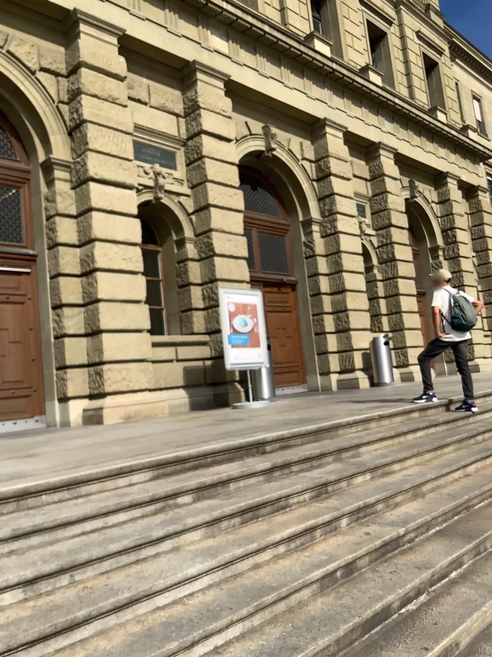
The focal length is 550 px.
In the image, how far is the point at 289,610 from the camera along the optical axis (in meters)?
2.76

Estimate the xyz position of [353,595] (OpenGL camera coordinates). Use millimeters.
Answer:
(580, -1458, -2939)

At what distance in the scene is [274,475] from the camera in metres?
4.13

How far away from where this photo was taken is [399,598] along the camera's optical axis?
296 centimetres

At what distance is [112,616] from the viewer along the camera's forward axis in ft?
8.03

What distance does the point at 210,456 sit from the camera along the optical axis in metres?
4.22

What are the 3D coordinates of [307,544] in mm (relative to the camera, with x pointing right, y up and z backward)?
(380, -1349, -3346)

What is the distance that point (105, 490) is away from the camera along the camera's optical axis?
3.42 m

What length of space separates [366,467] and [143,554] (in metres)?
2.25

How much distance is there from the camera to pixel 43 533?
2.85 metres

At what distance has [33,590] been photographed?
97.1 inches

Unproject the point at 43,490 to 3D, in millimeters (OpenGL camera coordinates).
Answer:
(-1206, -1010, -3303)

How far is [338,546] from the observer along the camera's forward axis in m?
3.37

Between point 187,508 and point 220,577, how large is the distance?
1.76 feet
